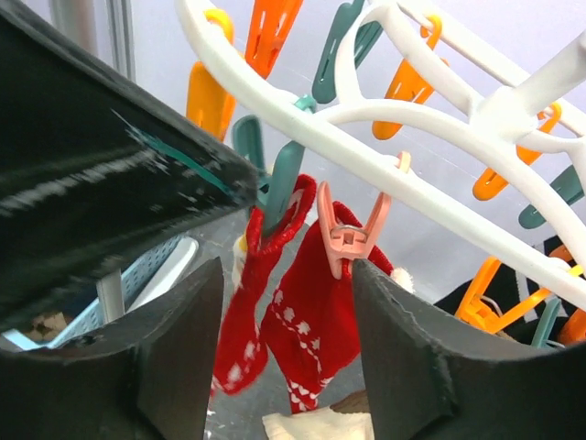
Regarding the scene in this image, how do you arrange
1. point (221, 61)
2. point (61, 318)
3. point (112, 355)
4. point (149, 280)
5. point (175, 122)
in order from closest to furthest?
point (112, 355) < point (175, 122) < point (221, 61) < point (61, 318) < point (149, 280)

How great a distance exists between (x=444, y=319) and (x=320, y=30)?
21.54 inches

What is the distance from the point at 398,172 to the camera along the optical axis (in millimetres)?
151

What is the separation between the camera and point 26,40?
6.9 cm

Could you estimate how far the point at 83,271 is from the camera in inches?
3.51

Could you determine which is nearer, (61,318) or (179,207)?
(179,207)

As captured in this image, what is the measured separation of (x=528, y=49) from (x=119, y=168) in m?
0.49

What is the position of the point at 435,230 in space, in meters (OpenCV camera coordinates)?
(0.224, 0.017, 0.624)

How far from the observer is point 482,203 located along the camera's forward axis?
0.55 meters

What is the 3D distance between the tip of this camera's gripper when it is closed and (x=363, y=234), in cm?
4.4

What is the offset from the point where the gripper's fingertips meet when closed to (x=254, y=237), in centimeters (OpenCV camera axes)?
(-1.4, -1.0, 1.3)

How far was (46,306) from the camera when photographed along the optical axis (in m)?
0.09

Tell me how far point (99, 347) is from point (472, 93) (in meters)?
0.19

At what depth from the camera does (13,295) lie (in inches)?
3.21

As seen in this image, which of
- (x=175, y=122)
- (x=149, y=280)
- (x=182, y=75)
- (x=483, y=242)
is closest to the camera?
(x=175, y=122)

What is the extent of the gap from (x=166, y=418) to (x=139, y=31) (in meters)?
0.81

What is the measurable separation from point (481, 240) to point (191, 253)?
1.675 feet

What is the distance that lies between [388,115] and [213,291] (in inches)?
4.04

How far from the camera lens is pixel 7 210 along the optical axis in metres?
0.08

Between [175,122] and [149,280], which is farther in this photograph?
[149,280]

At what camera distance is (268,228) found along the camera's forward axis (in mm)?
161

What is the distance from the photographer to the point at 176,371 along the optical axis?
0.09 m

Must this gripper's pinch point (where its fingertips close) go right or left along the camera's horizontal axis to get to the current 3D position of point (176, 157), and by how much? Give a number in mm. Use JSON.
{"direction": "left", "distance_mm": 27}

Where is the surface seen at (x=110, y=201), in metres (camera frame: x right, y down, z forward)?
(-0.042, -0.004, 0.090)

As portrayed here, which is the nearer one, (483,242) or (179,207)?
(179,207)

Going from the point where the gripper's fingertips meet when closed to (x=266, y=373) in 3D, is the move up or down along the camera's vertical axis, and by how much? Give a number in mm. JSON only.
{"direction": "down", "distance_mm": 192}

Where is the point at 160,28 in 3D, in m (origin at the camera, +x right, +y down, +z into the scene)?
(-0.239, -0.344, 0.710)
